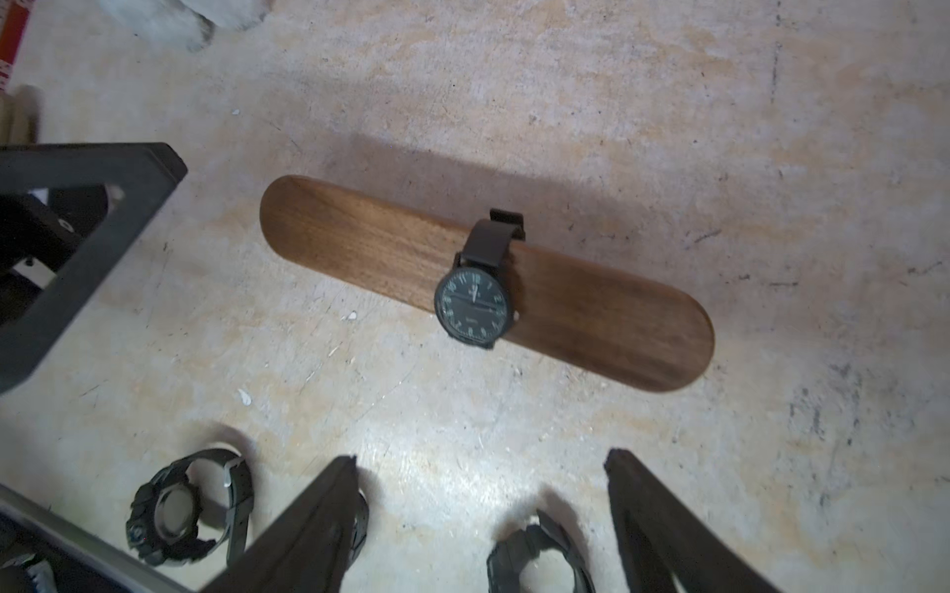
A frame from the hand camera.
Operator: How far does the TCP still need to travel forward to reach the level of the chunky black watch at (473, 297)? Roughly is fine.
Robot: About 0.08 m.
